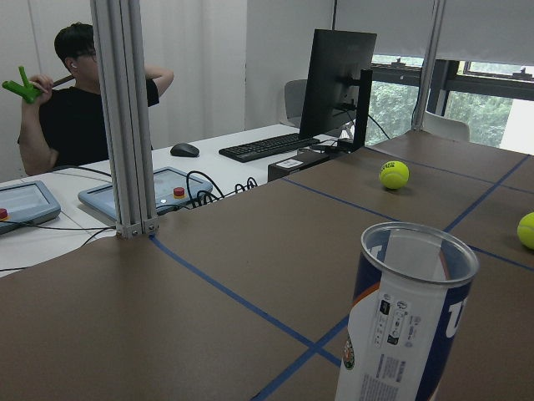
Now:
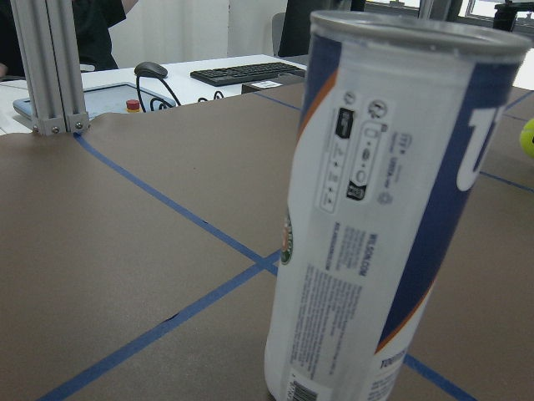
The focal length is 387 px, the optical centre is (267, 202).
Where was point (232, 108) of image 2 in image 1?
[267, 196]
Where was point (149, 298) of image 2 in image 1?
[238, 381]
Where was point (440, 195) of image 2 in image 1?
[437, 342]
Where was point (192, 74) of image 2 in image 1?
[220, 152]
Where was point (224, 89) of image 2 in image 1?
[252, 166]
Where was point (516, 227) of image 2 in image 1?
[510, 306]
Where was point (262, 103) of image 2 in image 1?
[291, 189]
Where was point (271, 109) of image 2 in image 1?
[299, 195]
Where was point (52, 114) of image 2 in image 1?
[133, 220]
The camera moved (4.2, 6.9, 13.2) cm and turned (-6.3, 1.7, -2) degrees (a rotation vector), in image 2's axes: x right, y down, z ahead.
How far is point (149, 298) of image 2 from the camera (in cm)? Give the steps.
In image 1: (238, 381)
Lens distortion: small
With the camera's turn undone = (238, 381) rotated by (6.3, -1.7, 2) degrees = (223, 331)
Parallax in x = 223 - 149 = 74 px
Pixels from centre = 223 - 267 = -44 px
Depth = (focal length * move right - pixels from centre * move ahead) / parallax = (387 * 4.2 - (-44) * 13.2) / 74 = (1625.4 - (-580.8)) / 74 = 2206.2 / 74 = 29.8 cm
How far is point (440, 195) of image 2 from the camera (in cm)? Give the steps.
In image 1: (437, 342)
Lens distortion: small
With the camera's turn undone = (437, 342) rotated by (6.3, -1.7, 2) degrees = (414, 299)
Parallax in y = 299 - 195 = 104 px
Pixels from centre = 299 - 202 = 97 px
Depth = (focal length * move down - pixels from centre * move ahead) / parallax = (387 * 6.9 - 97 * 13.2) / 104 = (2670.3 - 1280.4) / 104 = 1389.9 / 104 = 13.4 cm
